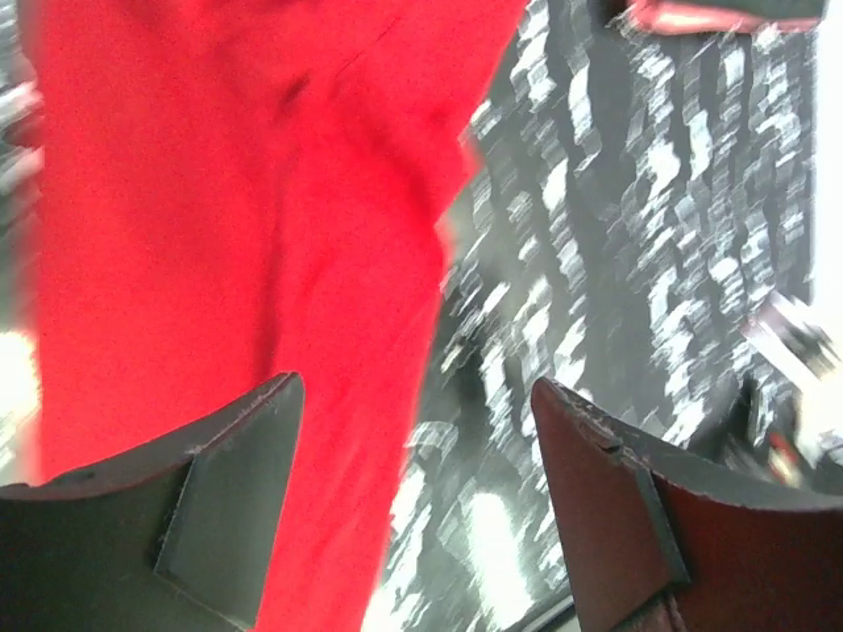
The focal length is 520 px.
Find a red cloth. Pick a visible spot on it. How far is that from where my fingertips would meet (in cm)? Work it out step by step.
Where the fingertips would meet: pixel (416, 387), depth ~ 14.9 cm
Red cloth: pixel (256, 158), depth ~ 27.3 cm
Forward = object depth - fingertip depth = 27.3 - 14.9 = 12.4 cm
Right of the fingertips ~ -8.7 cm
Down from the fingertips ~ -10.6 cm
Distance = sqrt(forward**2 + right**2 + down**2) = sqrt(12.4**2 + (-8.7)**2 + (-10.6)**2) = 18.5 cm
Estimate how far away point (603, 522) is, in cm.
9.1
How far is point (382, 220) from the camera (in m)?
0.314
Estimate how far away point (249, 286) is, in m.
0.282
